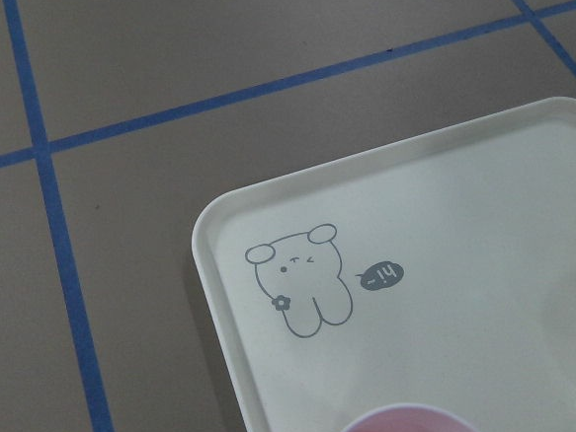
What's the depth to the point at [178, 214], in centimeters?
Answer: 29.3 centimeters
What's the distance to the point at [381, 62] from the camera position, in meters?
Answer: 0.361 meters
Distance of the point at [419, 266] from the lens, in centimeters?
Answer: 28.6 centimeters
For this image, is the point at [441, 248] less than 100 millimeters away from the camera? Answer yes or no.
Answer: no
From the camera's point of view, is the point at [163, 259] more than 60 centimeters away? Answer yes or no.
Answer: no
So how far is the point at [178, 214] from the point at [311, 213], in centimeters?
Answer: 8.6 centimeters
